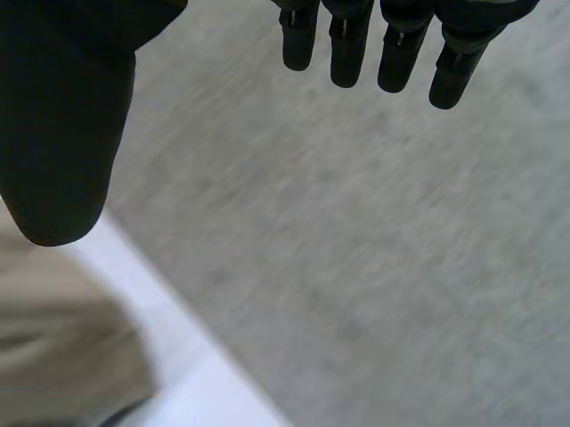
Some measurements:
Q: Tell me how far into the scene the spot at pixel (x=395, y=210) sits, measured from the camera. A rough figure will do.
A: Roughly 49 cm.
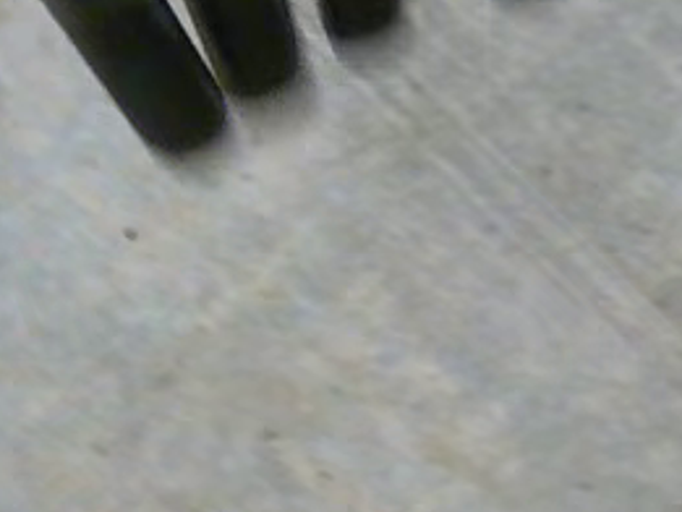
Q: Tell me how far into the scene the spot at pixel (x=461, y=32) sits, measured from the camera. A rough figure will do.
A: Roughly 50 cm.
